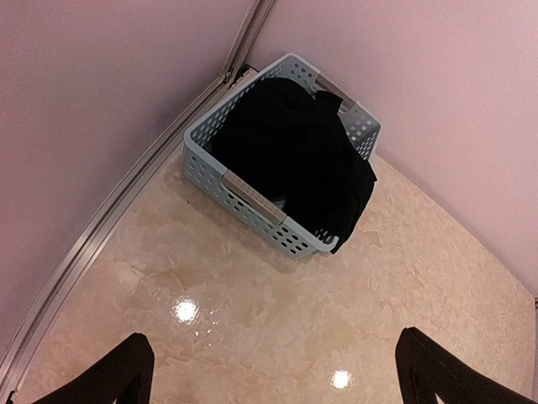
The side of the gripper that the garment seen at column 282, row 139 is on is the right.
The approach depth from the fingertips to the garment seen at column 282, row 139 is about 31.7 cm.
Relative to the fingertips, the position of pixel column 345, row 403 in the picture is lower.
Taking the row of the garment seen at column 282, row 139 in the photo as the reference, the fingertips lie below it.
